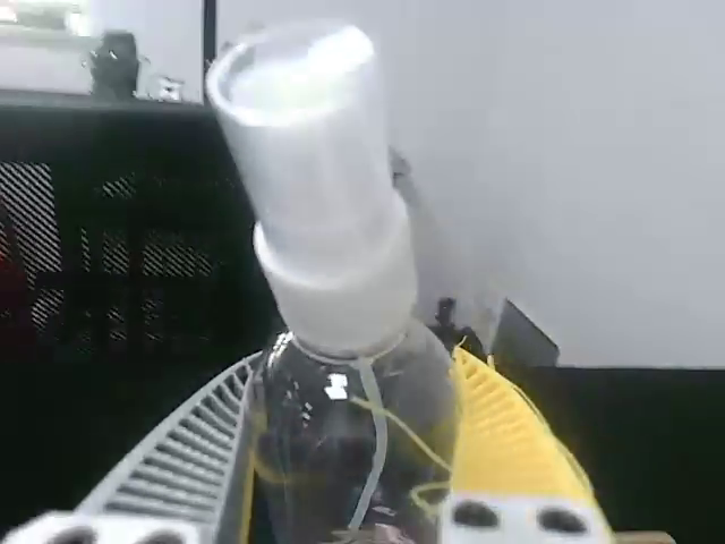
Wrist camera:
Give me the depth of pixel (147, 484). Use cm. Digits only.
8.2
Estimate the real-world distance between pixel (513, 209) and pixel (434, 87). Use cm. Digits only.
52.4
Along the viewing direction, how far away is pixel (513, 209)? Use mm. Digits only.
1337
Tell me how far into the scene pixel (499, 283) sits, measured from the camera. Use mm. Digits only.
1454
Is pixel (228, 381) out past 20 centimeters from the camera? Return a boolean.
False
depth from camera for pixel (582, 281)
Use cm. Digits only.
107.5
